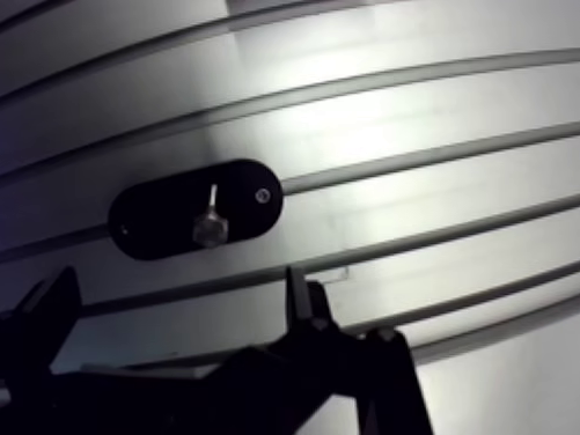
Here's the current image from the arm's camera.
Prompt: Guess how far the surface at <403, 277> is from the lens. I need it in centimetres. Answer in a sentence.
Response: The camera is separated from the surface at <403, 277> by 27.1 centimetres.

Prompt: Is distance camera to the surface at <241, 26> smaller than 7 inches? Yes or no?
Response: no

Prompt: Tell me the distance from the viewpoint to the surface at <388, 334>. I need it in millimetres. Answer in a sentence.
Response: In this image, the depth of the surface at <388, 334> is roughly 121 millimetres.

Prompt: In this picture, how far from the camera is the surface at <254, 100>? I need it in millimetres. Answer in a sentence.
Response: The distance from the camera to the surface at <254, 100> is 249 millimetres.

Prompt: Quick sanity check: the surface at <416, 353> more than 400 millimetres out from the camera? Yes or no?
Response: no

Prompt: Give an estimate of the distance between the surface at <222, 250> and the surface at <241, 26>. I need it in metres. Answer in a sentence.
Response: Going straight from the surface at <222, 250> to the surface at <241, 26> covers 0.133 metres.

